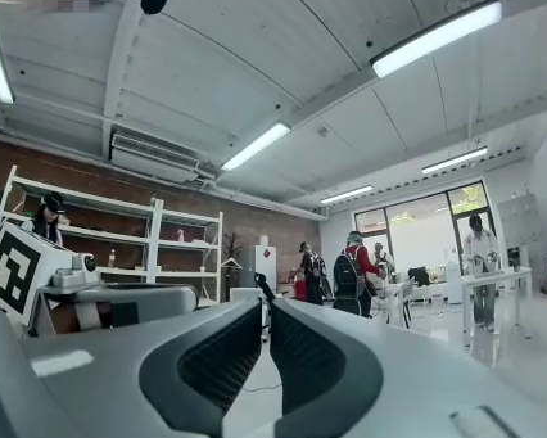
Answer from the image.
Is the surface at (x=417, y=183) out past 730 cm from the camera?
no
The surface at (x=122, y=225) vs the surface at (x=378, y=45): is the first one nearer the camera?
no
The surface at (x=242, y=81) — depth? No need to be exact. Answer in a sentence.
It's about 168 cm away.
At what distance from the camera does the surface at (x=366, y=36) appear? No need to be exact. Tell me briefly.
116 cm from the camera.
please estimate depth for the surface at (x=159, y=138)
No need to be exact. Answer in a sentence.
It's 222 cm away.
Along the viewing direction, how far away is the surface at (x=211, y=139)? No need to be exact. Answer in a sentence.
It's roughly 259 cm from the lens.
